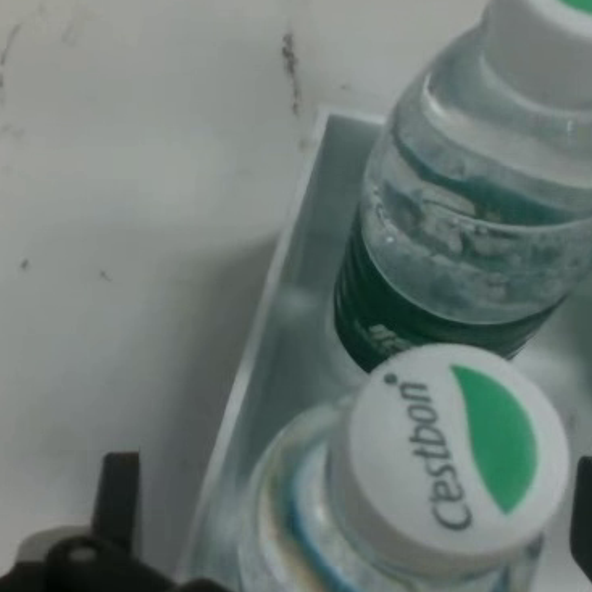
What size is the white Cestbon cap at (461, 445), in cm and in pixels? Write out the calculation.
True size ~ 3.4 cm
Edge pixels: (396, 564), (507, 363)
Size in pixels = sqrt((507 - 396)**2 + (564 - 363)**2) = 230 px
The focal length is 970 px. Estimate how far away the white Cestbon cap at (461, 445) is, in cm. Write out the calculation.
Depth = focal length * true size / size in pixels = 970 * 3.4 / 230 = 14.3 cm
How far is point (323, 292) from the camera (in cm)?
35.4
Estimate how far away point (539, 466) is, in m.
0.137
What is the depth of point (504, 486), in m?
0.136
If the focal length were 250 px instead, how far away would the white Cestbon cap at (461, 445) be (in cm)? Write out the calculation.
Depth = focal length * true size / size in pixels = 250 * 3.4 / 230 = 3.7 cm
